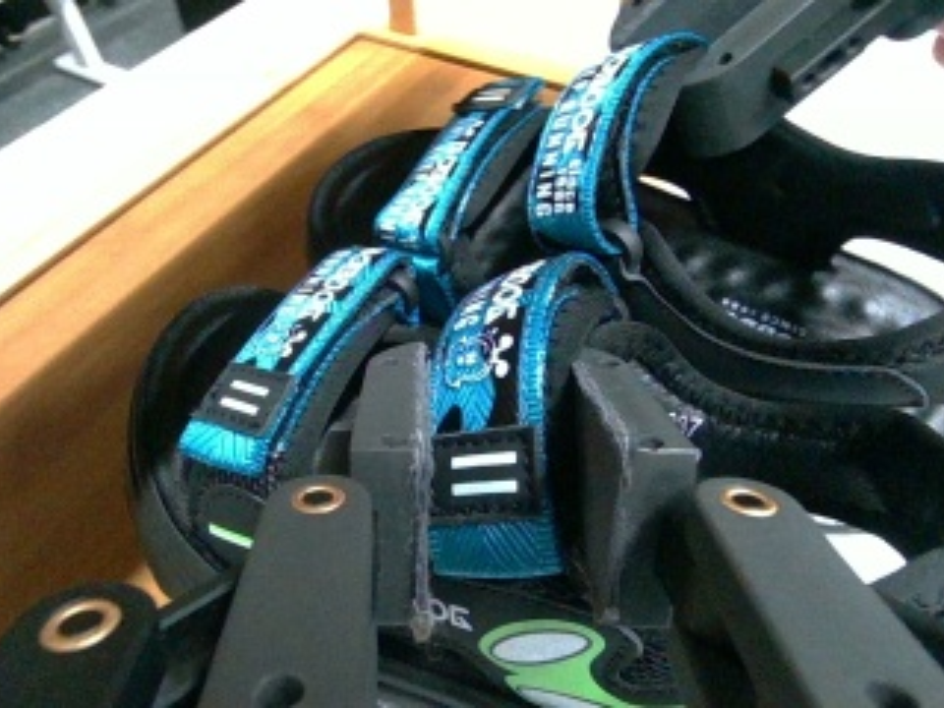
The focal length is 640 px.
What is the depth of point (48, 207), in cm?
29.7
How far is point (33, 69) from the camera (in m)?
1.99
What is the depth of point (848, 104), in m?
0.32
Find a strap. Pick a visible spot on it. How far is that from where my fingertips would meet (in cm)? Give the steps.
Where the fingertips would meet: at (494, 390), depth ≈ 11.2 cm
Strap: at (502, 352), depth ≈ 9.3 cm
Ahead = object depth - fingertip depth = 9.3 - 11.2 = -1.9 cm
Right of the fingertips ≈ -0.1 cm
Down from the fingertips ≈ -0.7 cm
Distance = √(ahead² + right² + down²) = √((-1.9)² + (-0.1)² + (-0.7)²) = 2.0 cm
